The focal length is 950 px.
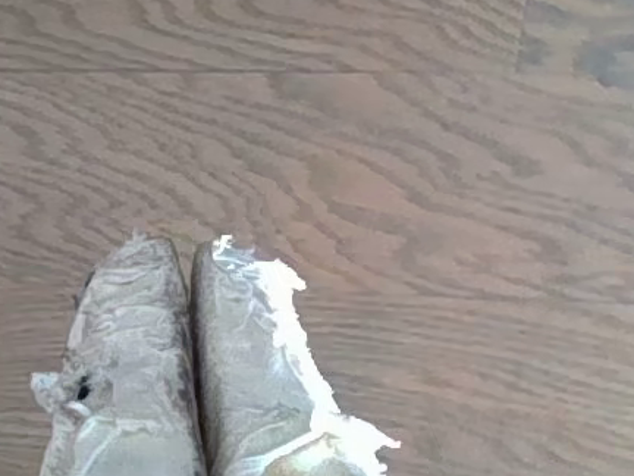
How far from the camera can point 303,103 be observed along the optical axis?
1.706 feet

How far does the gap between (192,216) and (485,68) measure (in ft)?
0.555

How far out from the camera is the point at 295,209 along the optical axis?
1.786 feet

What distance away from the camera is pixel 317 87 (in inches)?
20.35

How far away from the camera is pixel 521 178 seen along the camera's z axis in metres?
0.544

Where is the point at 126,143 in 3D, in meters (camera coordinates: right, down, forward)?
(-0.105, -0.052, 0.523)

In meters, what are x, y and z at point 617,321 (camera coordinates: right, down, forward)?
(0.164, 0.049, 0.582)

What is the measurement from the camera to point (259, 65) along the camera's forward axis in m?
0.511

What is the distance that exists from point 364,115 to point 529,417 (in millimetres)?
219

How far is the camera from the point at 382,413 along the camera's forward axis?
60.2cm

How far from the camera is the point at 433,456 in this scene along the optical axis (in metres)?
0.619

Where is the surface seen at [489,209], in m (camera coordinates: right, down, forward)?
(0.089, -0.013, 0.551)

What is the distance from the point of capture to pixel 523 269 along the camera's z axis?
1.857 feet

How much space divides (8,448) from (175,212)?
21.0cm

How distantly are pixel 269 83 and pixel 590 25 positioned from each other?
0.156 metres

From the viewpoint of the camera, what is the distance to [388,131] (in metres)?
0.529
